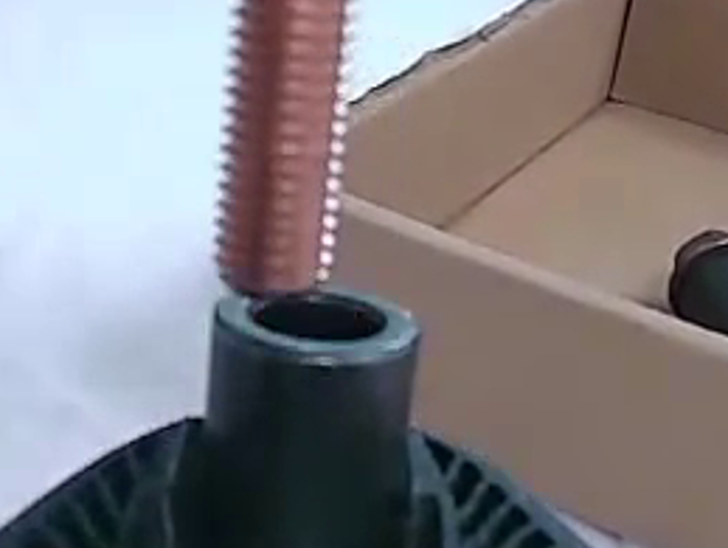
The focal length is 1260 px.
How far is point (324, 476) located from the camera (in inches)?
4.39

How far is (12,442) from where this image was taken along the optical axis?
212 millimetres

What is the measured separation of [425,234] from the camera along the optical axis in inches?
7.49

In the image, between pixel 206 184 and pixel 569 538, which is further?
pixel 206 184

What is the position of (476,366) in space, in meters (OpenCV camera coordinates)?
(0.017, 0.014, 0.194)

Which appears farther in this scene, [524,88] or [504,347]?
[524,88]

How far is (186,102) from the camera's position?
326mm

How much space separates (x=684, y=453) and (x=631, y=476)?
0.034 feet

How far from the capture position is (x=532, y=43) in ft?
0.91

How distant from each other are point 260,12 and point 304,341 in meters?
0.03

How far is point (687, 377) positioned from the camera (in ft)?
0.57

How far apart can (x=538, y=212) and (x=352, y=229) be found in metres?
0.09

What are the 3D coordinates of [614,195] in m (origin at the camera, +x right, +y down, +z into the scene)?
(0.056, -0.018, 0.286)

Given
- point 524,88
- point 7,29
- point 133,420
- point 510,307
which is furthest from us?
point 7,29

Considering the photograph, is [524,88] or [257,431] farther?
[524,88]

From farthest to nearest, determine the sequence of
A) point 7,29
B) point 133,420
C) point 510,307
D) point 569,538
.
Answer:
point 7,29, point 133,420, point 510,307, point 569,538

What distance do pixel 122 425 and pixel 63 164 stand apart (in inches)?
3.88

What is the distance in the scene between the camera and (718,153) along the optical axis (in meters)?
0.30

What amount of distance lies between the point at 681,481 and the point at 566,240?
0.10 meters

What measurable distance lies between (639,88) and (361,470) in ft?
0.75

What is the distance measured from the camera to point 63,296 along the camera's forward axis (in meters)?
0.25

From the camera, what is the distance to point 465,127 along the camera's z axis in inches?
10.39

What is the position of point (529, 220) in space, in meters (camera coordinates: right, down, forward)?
(0.036, -0.012, 0.276)
